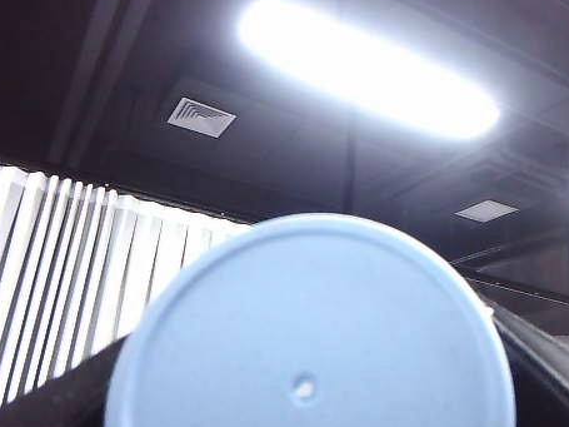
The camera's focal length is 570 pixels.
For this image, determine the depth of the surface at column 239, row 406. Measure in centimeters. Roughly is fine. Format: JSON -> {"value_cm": 10}
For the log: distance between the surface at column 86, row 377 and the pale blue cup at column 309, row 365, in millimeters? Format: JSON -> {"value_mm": 37}
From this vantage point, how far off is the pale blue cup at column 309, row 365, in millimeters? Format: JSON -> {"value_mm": 99}
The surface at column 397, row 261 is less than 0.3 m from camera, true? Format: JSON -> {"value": true}
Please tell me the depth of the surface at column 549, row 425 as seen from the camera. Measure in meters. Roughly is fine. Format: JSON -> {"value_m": 0.10}
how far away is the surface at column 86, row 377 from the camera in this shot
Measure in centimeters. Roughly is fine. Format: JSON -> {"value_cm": 10}
